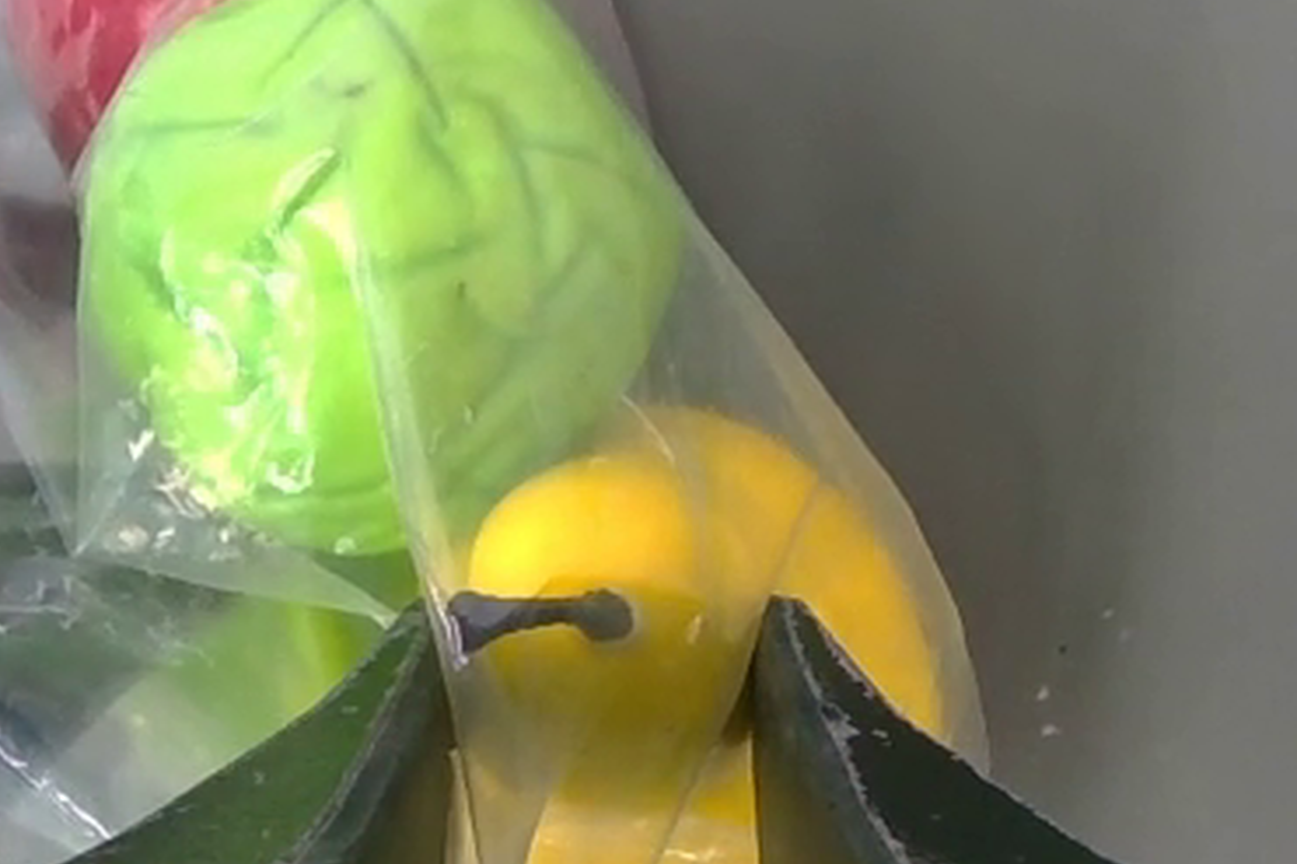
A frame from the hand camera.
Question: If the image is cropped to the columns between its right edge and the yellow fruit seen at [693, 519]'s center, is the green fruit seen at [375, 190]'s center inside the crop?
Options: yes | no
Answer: no

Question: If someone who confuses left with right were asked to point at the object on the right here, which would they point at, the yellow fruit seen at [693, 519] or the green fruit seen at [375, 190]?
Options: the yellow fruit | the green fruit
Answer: the green fruit

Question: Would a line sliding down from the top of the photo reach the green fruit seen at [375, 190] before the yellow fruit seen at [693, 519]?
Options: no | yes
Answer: yes

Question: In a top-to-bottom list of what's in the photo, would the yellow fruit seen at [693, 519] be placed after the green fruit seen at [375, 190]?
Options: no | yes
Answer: yes

